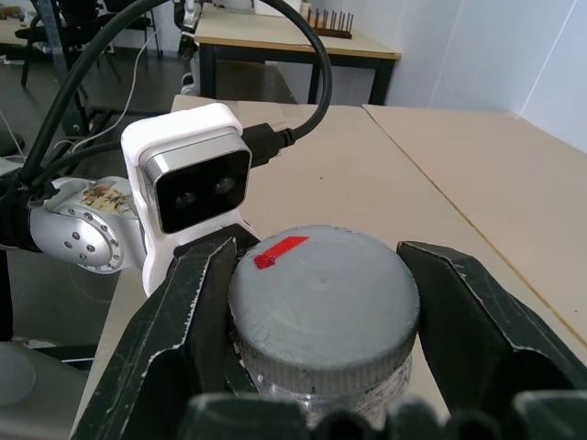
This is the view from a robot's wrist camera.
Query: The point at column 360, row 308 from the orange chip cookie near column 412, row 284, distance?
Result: The camera can't see the orange chip cookie from here.
Query: Locate the lid with one point.
Result: column 323, row 294
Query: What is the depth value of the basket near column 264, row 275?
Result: I can't tell, because I don't see any basket.
